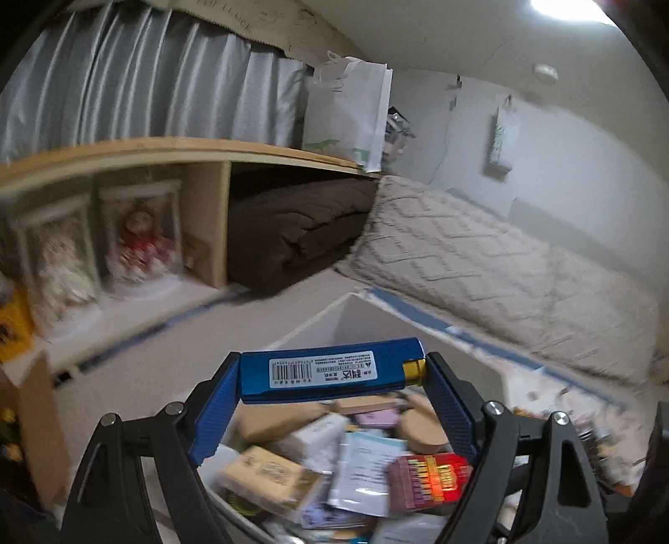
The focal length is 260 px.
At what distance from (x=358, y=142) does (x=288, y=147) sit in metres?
0.28

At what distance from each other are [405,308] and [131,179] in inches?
24.27

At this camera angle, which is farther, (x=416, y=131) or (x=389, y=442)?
(x=416, y=131)

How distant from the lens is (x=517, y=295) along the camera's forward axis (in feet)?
1.96

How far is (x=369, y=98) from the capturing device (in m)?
0.62

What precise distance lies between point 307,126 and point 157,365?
33.24 inches

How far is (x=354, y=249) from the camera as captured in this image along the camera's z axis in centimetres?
75.8

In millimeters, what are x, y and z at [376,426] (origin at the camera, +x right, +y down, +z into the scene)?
(51, 161, 263)

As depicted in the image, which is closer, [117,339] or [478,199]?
[117,339]

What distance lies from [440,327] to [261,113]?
2.699 ft

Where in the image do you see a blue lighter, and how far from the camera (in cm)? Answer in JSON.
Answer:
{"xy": [330, 368], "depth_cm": 10.1}

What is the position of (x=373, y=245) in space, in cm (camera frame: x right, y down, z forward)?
(11.9, -12.0, 71.8)

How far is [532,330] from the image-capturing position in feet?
1.86

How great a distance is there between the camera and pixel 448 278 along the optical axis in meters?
0.65

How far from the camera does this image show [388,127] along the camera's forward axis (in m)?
0.78

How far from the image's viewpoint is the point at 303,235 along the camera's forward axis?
0.51 meters

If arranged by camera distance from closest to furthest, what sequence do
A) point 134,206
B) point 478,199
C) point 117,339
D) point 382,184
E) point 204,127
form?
1. point 117,339
2. point 134,206
3. point 204,127
4. point 382,184
5. point 478,199

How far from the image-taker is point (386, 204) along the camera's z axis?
73.9cm
